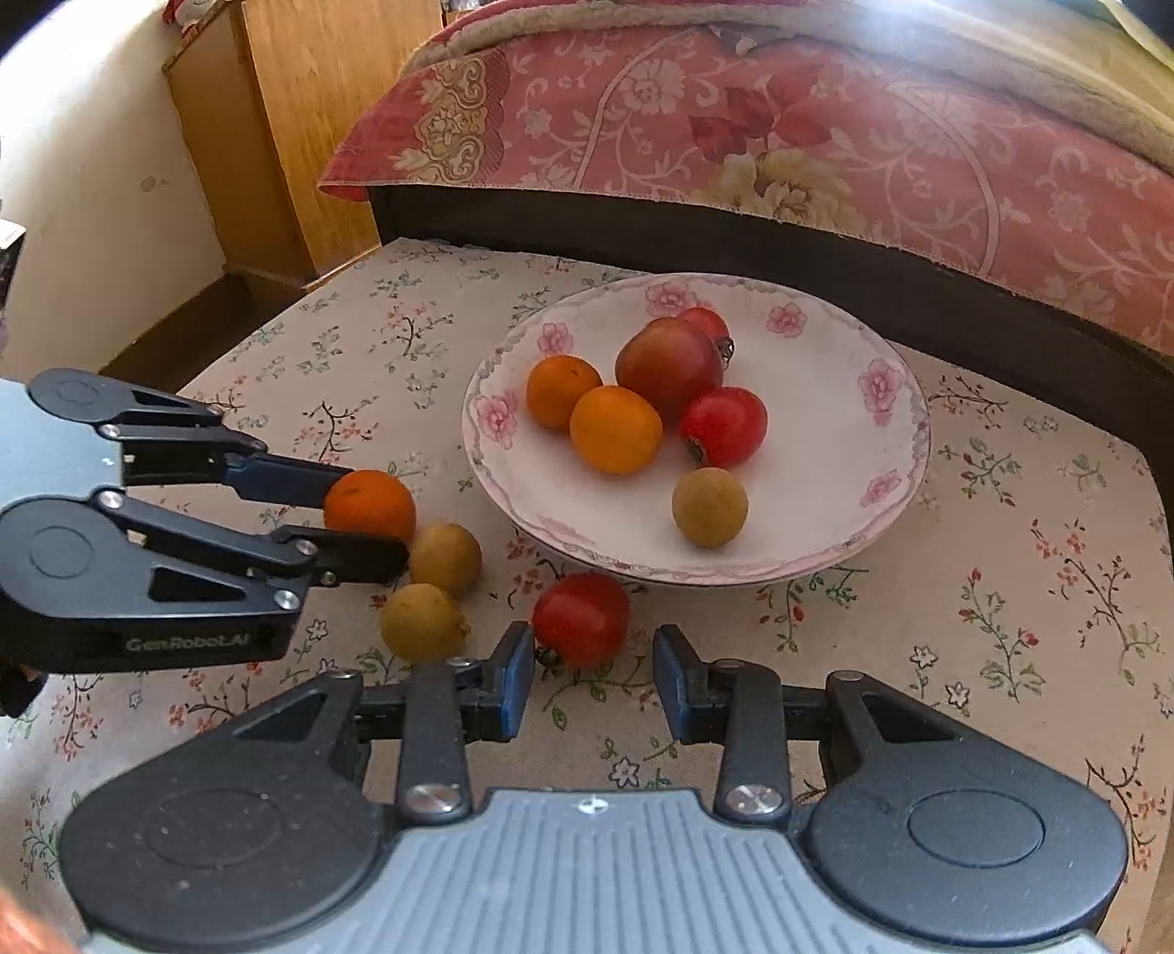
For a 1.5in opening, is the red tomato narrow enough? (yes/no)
Yes
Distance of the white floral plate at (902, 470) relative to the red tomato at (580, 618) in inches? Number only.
4.7
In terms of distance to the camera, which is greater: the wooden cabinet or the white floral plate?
wooden cabinet
